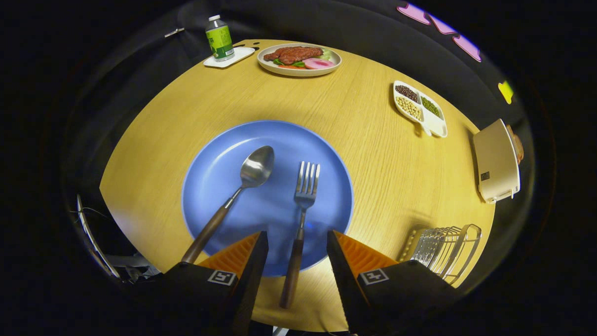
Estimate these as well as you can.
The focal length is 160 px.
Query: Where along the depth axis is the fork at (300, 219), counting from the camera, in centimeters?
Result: 17.8 cm
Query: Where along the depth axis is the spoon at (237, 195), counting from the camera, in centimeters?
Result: 18.8 cm
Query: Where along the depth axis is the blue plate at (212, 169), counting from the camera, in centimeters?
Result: 19.8 cm
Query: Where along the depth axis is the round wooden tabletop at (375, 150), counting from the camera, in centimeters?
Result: 23.2 cm
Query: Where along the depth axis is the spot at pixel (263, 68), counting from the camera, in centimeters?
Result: 31.2 cm
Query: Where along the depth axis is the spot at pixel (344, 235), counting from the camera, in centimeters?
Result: 13.0 cm
